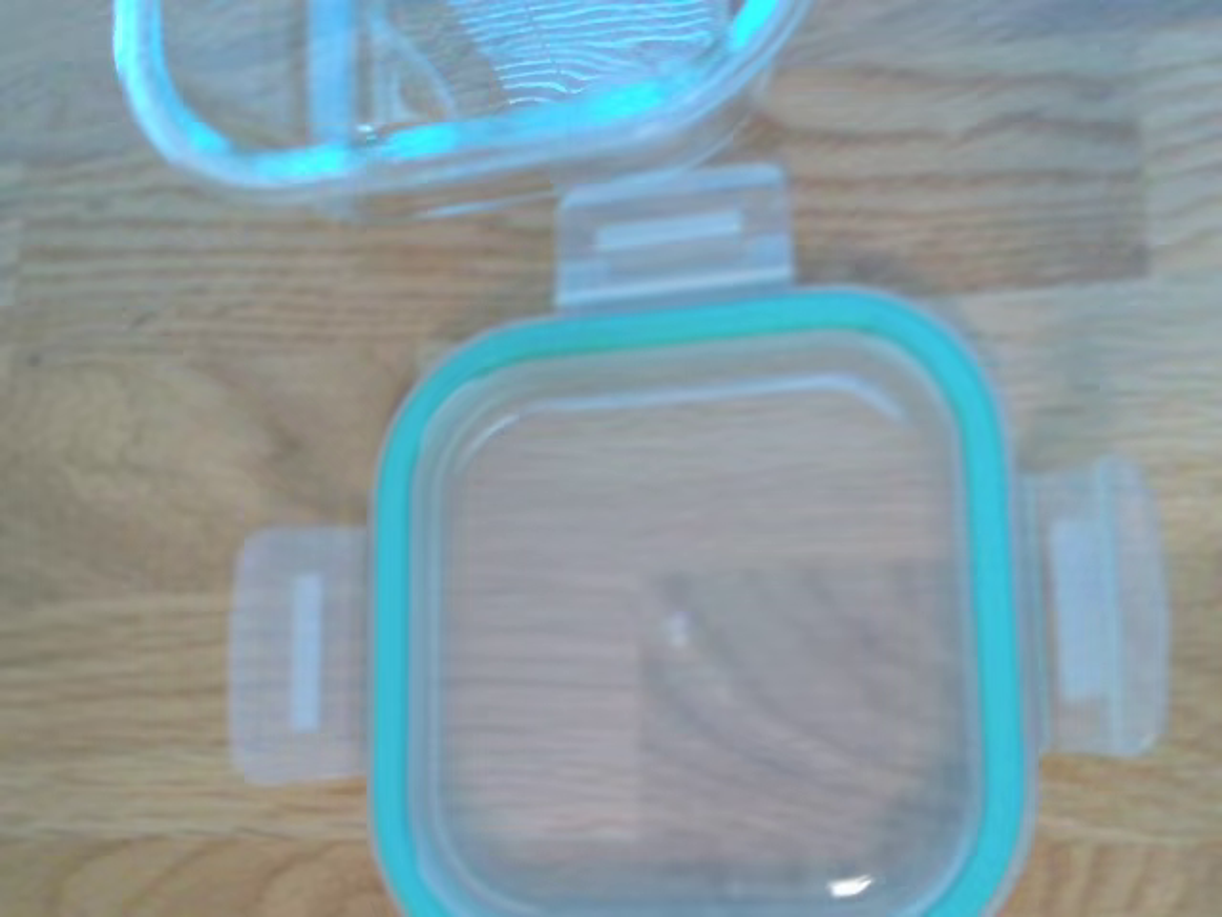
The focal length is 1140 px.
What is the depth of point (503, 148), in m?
0.250
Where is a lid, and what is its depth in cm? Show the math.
Pixel: (697, 639)
Edge pixels: (372, 604), (1014, 602)
Size in the image = √((1014 − 372)² + (604 − 602)²) = 642 px
Actual size ≈ 12.6 cm
Depth = focal length × actual size ÷ size in the image = 1140 × 12.6 ÷ 642 = 22.4 cm
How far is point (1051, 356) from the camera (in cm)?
22.2
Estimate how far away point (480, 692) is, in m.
0.235
